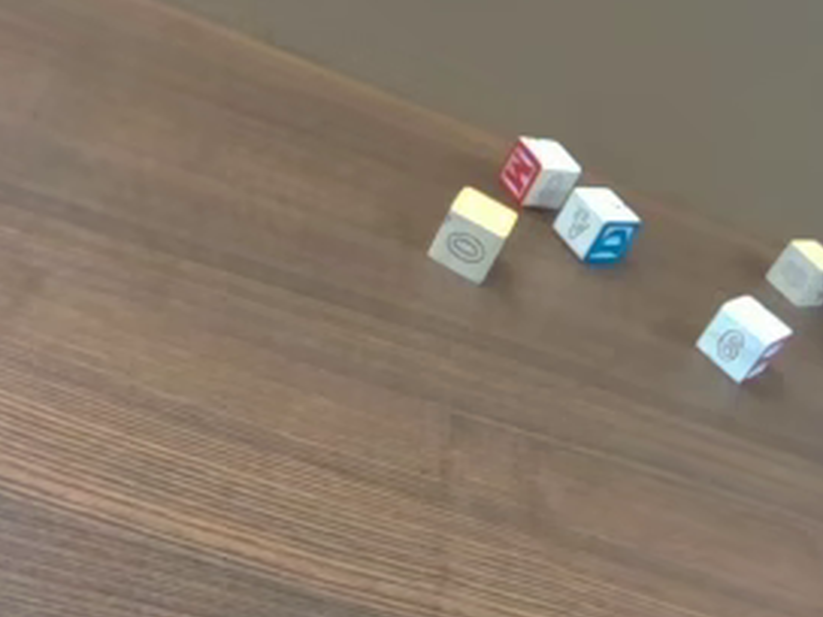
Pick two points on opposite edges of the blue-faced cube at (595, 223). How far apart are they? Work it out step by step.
True size ≈ 4.3 cm
Endpoints: (568, 196), (624, 252)
Apparent size = √((624 − 568)² + (252 − 196)²) = 79 px
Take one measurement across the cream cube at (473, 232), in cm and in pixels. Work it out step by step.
True size ≈ 3.8 cm
Endpoints: (454, 271), (489, 201)
Apparent size = √((489 − 454)² + (271 − 201)²) = 78 px
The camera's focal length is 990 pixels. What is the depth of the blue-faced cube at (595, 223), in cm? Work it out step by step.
Depth = focal length × true size ÷ apparent size = 990 × 4.3 ÷ 79 = 53.9 cm
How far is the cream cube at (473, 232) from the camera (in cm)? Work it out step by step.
Depth = focal length × true size ÷ apparent size = 990 × 3.8 ÷ 78 = 48.2 cm
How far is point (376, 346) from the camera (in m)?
0.407
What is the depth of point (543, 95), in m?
0.631
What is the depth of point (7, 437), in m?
0.296
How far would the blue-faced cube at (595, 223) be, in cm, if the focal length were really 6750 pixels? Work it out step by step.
Depth = focal length × true size ÷ apparent size = 6750 × 4.3 ÷ 79 = 367.4 cm
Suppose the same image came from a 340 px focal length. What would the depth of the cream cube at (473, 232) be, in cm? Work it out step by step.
Depth = focal length × true size ÷ apparent size = 340 × 3.8 ÷ 78 = 16.6 cm
